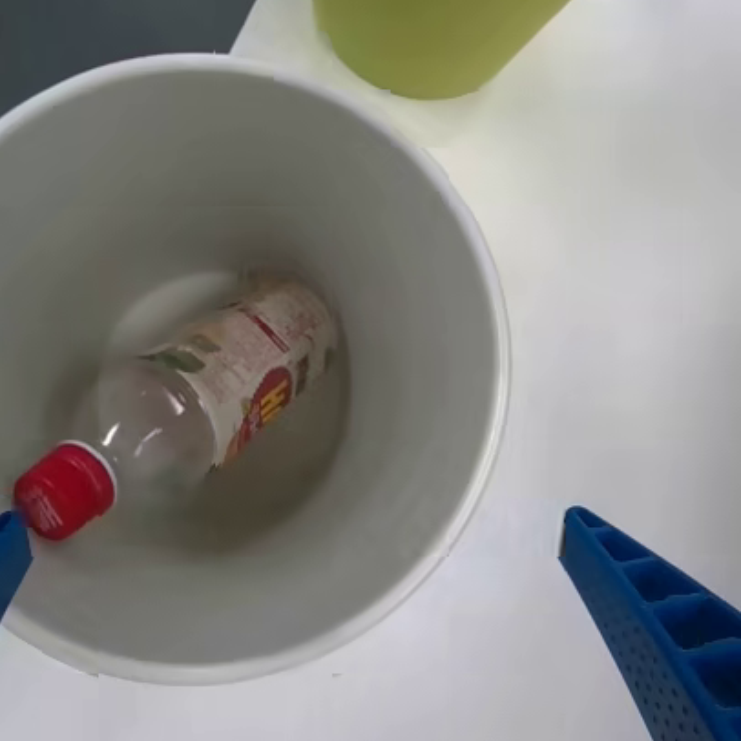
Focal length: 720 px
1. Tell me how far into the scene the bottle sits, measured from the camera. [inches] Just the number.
11.9
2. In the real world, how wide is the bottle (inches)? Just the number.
2.3
